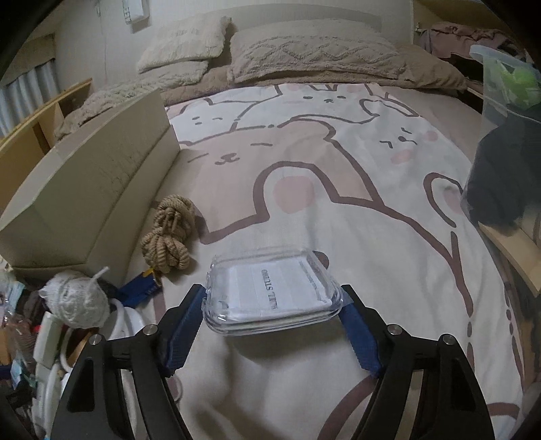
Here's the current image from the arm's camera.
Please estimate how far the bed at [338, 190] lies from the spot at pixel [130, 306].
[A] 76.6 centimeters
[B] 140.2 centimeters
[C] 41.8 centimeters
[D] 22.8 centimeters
D

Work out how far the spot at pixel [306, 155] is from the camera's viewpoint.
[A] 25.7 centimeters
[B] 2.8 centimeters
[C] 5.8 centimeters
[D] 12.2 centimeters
A

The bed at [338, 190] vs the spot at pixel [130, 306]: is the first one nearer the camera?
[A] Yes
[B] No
B

